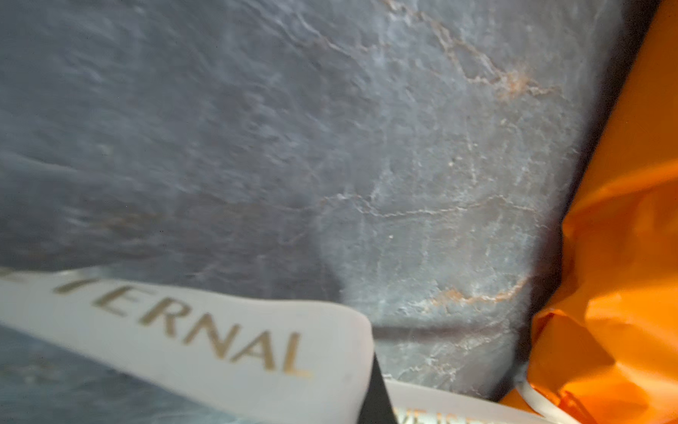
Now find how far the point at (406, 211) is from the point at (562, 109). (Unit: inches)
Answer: 4.2in
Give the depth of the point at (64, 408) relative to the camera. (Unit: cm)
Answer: 7.4cm
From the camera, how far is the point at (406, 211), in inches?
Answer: 4.2in
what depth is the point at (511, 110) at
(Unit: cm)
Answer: 11.6cm
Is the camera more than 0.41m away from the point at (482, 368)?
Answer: nope
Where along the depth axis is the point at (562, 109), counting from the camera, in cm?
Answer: 13.2cm
